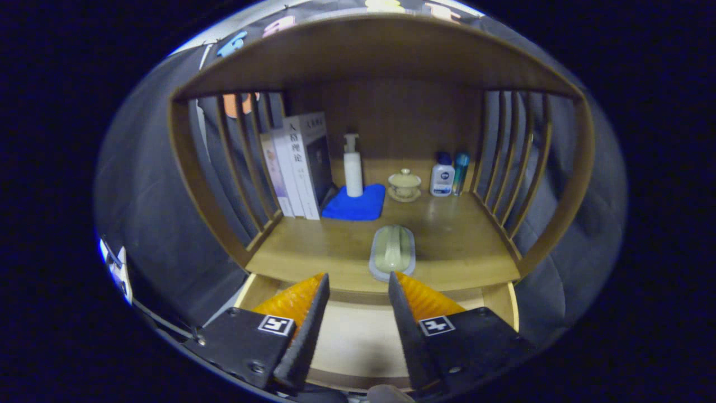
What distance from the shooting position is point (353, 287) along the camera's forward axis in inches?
9.94

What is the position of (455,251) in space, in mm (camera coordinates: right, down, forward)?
(175, 102, 298)

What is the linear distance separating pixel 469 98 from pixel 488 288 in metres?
0.522

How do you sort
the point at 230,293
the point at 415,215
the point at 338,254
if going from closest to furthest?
1. the point at 338,254
2. the point at 415,215
3. the point at 230,293

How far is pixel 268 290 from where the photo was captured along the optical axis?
312 millimetres

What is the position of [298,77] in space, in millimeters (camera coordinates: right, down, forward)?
(-133, -299, 258)

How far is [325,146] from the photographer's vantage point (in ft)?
1.438

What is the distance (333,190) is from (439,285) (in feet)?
1.277

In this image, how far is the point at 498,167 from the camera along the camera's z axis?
1.041 feet

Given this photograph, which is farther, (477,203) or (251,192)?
(251,192)

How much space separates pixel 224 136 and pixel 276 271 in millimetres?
292

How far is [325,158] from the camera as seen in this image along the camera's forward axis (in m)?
0.450

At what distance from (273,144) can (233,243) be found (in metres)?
0.234

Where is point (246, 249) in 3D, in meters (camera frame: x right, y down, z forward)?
(-0.230, 0.102, 0.291)

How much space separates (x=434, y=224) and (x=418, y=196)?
11.4 centimetres

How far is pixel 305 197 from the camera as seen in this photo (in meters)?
0.384

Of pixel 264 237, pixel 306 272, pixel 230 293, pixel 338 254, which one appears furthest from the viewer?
pixel 230 293

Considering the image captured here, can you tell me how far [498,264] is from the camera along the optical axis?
0.246 metres

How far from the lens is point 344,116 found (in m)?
0.408

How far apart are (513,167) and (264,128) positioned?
1.767ft

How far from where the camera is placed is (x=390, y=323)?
0.275 meters

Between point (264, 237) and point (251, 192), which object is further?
point (251, 192)
